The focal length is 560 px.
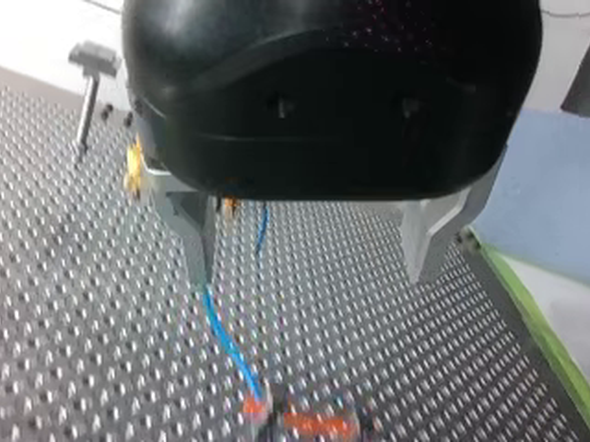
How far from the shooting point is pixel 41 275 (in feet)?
1.360

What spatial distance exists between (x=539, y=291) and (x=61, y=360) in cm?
66.4

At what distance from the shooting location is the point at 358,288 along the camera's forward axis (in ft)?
1.939

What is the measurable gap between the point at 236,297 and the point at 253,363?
3.14 inches

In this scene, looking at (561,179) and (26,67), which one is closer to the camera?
(26,67)

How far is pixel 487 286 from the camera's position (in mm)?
740

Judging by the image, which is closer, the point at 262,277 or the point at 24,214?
the point at 24,214

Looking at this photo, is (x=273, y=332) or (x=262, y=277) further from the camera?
(x=262, y=277)

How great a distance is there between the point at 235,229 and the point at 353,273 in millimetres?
138

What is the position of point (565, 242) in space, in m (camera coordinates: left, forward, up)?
(-0.506, 1.081, -0.040)

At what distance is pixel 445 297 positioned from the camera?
0.659 metres

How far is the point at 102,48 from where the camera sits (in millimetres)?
554

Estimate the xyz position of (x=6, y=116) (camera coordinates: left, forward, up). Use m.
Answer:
(0.317, 0.607, 0.114)

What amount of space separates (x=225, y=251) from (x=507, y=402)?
0.299 m

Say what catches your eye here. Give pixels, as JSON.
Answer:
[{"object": "cable", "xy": [224, 337]}]

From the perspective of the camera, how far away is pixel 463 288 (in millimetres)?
702

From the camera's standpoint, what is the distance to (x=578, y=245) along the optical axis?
1069 mm

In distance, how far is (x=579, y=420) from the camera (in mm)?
546
